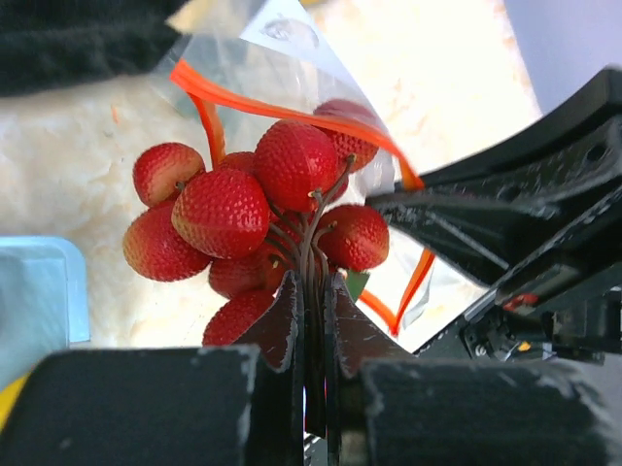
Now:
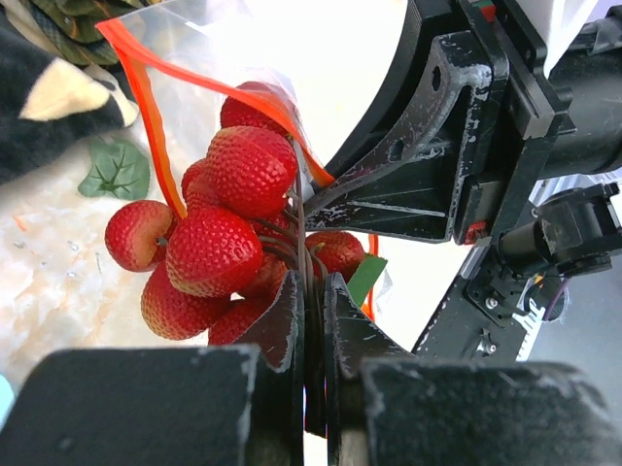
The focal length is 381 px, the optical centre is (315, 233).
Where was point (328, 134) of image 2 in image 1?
[403, 143]
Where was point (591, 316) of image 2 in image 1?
hidden
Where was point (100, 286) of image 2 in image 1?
hidden
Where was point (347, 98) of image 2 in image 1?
[432, 116]
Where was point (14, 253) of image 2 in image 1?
[101, 140]
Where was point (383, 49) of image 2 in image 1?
[480, 83]
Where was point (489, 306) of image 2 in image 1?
[477, 352]
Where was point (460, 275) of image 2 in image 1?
[463, 315]
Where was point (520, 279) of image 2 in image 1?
[511, 339]
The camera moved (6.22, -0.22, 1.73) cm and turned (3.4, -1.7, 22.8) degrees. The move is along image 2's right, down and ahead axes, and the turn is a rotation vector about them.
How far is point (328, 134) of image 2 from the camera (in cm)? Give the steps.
In image 1: (403, 143)
Lens distortion: small
Without the rotation = (403, 143) rotated by (-3.4, 1.7, -22.8) degrees = (376, 137)
Shift in x = 376 - 328 = 48 px
Pixels from centre = 376 - 315 = 61 px
Depth = (focal length × move right - pixels from centre × move ahead) / shift = (381 × 6.22 - 61 × 1.73) / 48 = (2369.82 - 105.53) / 48 = 2264.29 / 48 = 47.2 cm
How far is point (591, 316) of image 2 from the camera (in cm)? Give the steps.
In image 1: hidden, so can't triangulate
Depth ≈ 52.5 cm
